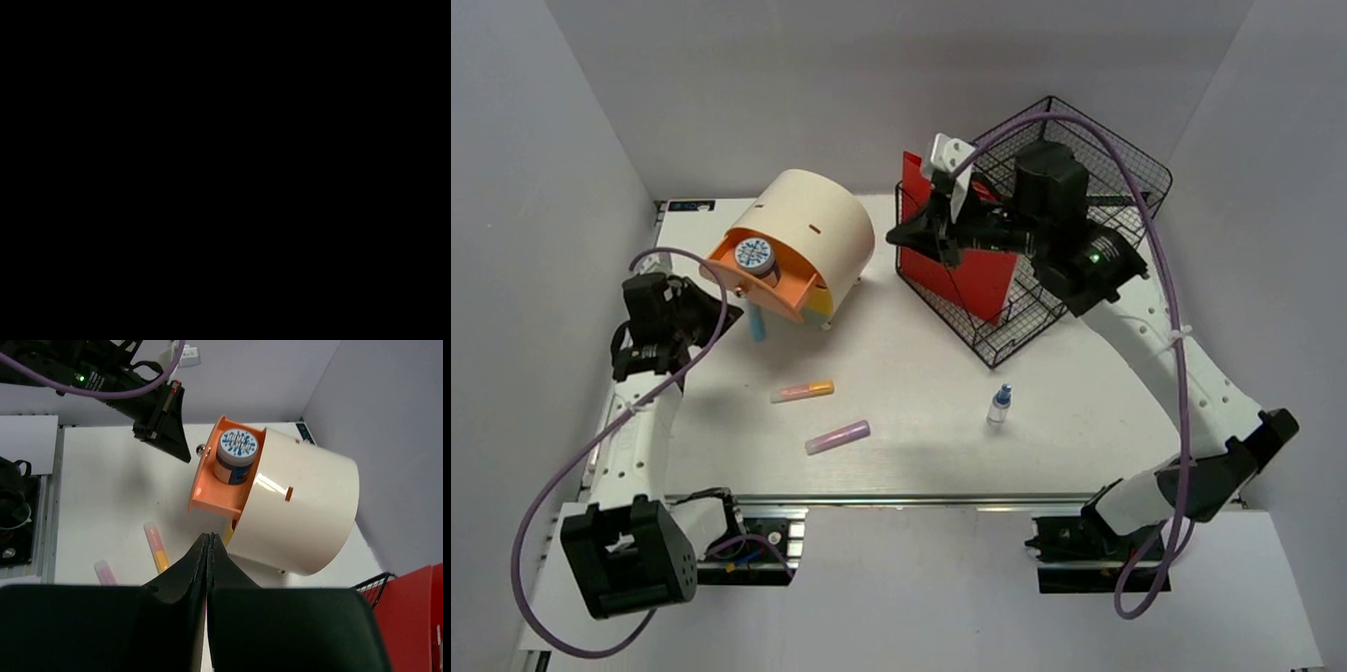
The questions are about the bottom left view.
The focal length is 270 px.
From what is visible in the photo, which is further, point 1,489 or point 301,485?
point 1,489

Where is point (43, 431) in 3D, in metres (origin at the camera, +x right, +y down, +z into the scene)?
(-0.441, -0.194, 0.663)

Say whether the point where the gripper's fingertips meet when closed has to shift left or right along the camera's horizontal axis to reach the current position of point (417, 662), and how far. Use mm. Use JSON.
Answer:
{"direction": "right", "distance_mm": 184}

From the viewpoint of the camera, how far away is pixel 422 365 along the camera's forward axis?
20.50 inches

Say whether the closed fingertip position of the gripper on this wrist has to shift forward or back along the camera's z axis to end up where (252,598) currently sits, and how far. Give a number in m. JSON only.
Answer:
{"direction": "back", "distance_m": 0.116}

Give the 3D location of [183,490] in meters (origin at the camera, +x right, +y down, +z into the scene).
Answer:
(-0.093, -0.047, 0.654)

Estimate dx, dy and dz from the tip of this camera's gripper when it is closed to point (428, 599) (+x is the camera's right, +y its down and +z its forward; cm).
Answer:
(21.0, 7.1, 11.5)

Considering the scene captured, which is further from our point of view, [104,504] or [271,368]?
[271,368]

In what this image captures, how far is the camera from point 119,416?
2.470ft

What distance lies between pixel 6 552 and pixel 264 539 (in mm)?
476

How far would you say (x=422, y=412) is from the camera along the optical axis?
52.8 centimetres

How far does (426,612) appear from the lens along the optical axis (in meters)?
0.26

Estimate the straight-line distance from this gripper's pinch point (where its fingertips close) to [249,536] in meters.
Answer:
0.28

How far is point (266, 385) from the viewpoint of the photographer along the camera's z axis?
774 millimetres

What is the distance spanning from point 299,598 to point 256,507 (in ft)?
1.20

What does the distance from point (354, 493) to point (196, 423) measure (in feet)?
1.85

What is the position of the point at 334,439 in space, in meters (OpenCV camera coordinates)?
(0.322, -0.202, 0.769)

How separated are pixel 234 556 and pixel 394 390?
1.631 feet

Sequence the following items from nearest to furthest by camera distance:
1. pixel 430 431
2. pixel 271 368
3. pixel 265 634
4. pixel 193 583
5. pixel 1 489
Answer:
pixel 265 634
pixel 193 583
pixel 1 489
pixel 430 431
pixel 271 368

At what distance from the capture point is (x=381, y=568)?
0.65 m

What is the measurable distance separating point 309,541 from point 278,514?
6.9 centimetres

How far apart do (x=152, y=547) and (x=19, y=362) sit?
0.37 metres

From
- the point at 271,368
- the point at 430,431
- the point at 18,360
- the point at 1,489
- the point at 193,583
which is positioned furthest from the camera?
the point at 271,368

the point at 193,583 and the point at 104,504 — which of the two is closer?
the point at 193,583

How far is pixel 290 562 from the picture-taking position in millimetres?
460

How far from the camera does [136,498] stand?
0.62 meters

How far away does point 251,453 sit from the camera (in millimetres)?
413
